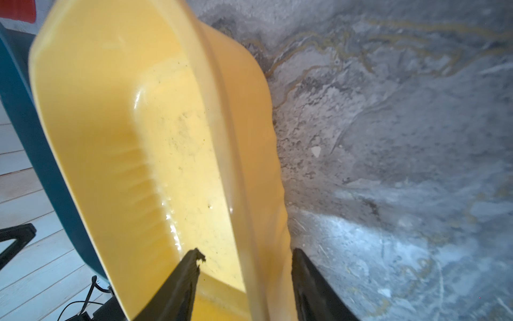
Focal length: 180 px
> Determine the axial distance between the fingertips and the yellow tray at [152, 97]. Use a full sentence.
Looking down the gripper's axis, the fingertips are behind the yellow tray at [152, 97] by 0.09 meters.
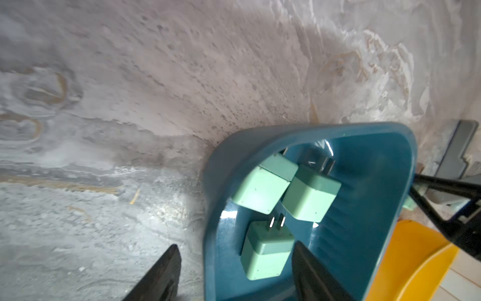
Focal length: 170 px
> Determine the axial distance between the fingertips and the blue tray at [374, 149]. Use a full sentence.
Looking down the gripper's axis, the fingertips are behind the blue tray at [374, 149] by 0.06 meters.
